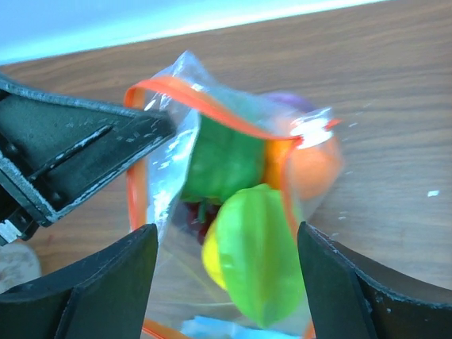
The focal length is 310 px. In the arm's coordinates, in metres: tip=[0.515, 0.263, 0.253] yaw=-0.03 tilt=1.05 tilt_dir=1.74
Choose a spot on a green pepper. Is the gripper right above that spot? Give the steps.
Green pepper: pixel (257, 248)
Spot straight below the gripper: (247, 232)
Error right in the image ≈ 0.004 m
Error up in the image ≈ -0.009 m
Image right, in the arm's axes = (cos(yaw), sin(yaw)) = (cos(-0.03), sin(-0.03)) = (1.000, -0.030)
Image up, in the arm's axes = (-sin(yaw), cos(yaw)) = (0.030, 1.000)
Move = error right × image right + error up × image up = 0.004 × (1.000, -0.030) + (-0.009) × (0.030, 1.000) = (0.004, -0.009) m
Goal = tip + move = (0.515, 0.263) + (0.004, -0.009) = (0.519, 0.254) m
Distance to move = √(0.004² + (-0.009)²) = 0.010 m
Lined up (within 0.02 m)? 0.010 < 0.02, so yes
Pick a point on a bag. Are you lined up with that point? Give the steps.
Bag: pixel (250, 164)
Spot straight below the gripper: (247, 232)
Error right in the image ≈ -0.004 m
Error up in the image ≈ 0.046 m
Image right, in the arm's axes = (cos(yaw), sin(yaw)) = (cos(-0.03), sin(-0.03)) = (1.000, -0.030)
Image up, in the arm's axes = (-sin(yaw), cos(yaw)) = (0.030, 1.000)
Move = error right × image right + error up × image up = -0.004 × (1.000, -0.030) + 0.046 × (0.030, 1.000) = (-0.003, 0.046) m
Goal = tip + move = (0.515, 0.263) + (-0.003, 0.046) = (0.512, 0.309) m
Distance to move = √((-0.003)² + 0.046²) = 0.046 m
Lined up (within 0.02 m)? 0.046 ≥ 0.02, so no
